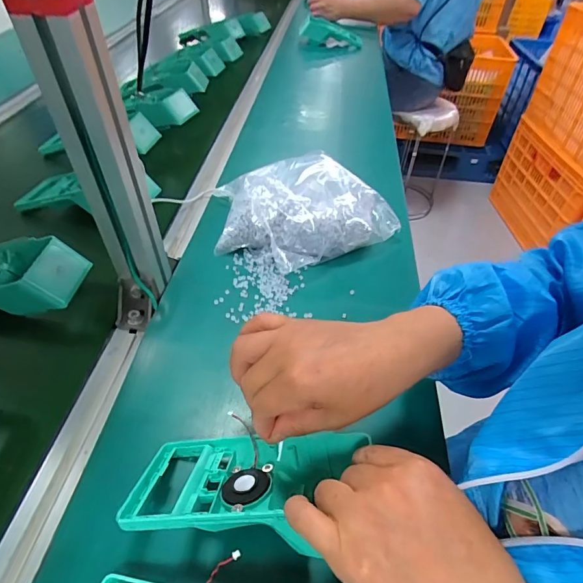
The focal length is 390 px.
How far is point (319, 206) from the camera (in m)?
0.492
